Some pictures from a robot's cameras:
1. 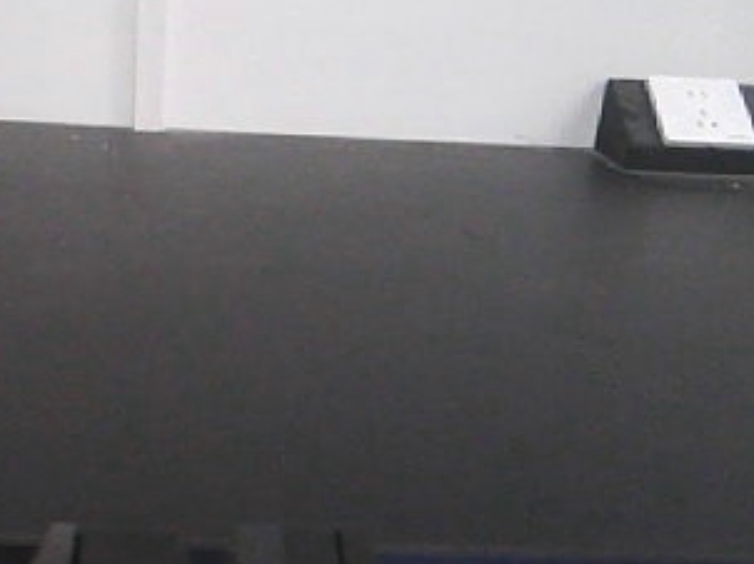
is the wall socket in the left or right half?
right
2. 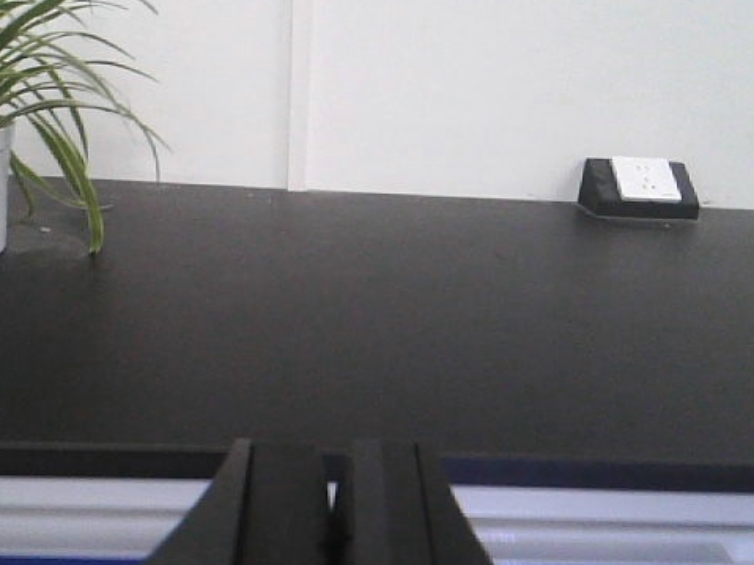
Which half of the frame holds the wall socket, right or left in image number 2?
right
